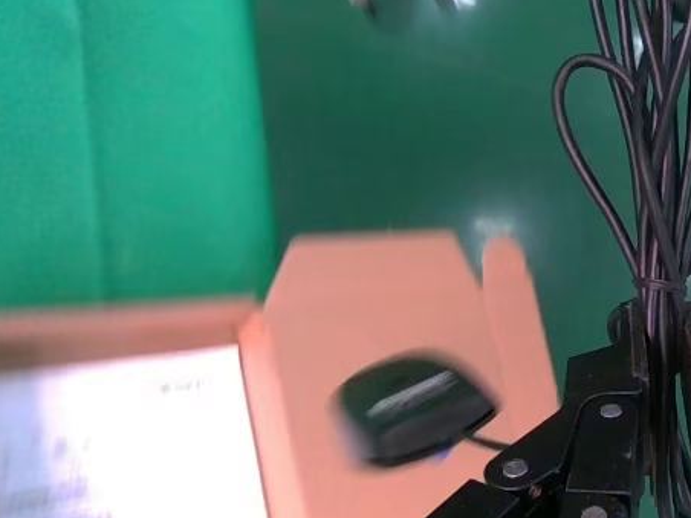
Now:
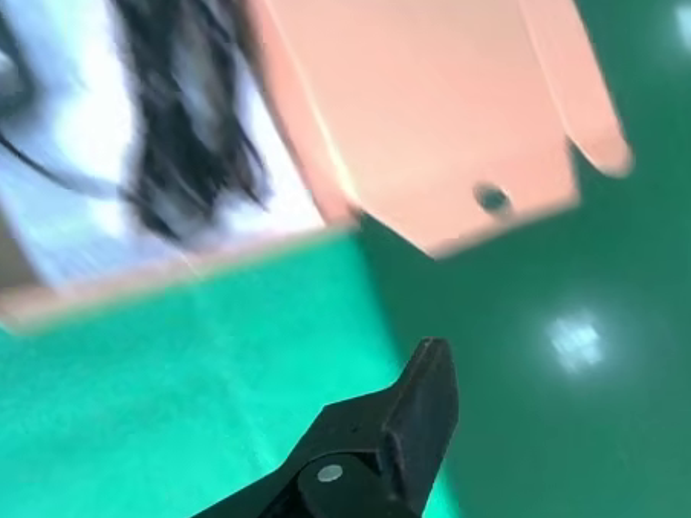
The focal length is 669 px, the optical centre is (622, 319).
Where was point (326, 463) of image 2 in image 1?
on the gripper
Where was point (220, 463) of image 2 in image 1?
out of view
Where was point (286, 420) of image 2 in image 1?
out of view
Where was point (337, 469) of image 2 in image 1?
on the gripper
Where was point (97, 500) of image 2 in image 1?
out of view
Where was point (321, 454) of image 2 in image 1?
on the gripper
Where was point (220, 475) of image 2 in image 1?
out of view
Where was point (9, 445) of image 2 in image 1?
out of view
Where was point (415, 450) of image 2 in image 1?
on the gripper
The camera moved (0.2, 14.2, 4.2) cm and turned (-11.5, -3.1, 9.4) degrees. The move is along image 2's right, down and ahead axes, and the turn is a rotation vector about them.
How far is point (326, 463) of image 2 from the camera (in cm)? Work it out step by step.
Match in image 1: it moves with the camera, so can't triangulate
Depth ~ 10.2 cm
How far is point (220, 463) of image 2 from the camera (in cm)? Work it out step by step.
Match in image 1: out of view, so can't triangulate
Depth ~ 38.1 cm
